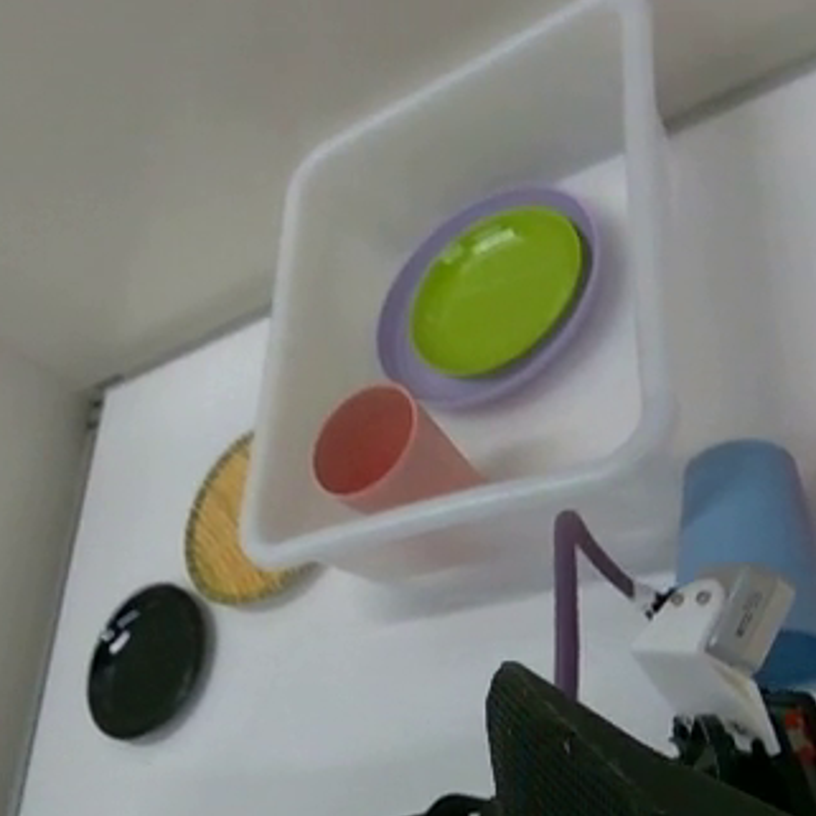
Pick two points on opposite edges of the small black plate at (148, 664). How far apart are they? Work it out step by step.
Physical size ≈ 14.5 cm
Opposite edges: (123, 738), (174, 586)
Size in the image = sqrt((174 - 123)^2 + (738 - 586)^2) = 160 px
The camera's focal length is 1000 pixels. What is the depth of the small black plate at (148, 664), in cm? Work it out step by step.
Depth = focal length * physical size / size in the image = 1000 * 14.5 / 160 = 90.6 cm
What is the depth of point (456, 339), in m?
0.802
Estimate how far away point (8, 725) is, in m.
1.059
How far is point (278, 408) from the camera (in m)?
0.753
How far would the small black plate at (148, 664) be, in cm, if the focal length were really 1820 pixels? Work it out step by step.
Depth = focal length * physical size / size in the image = 1820 * 14.5 / 160 = 164.9 cm
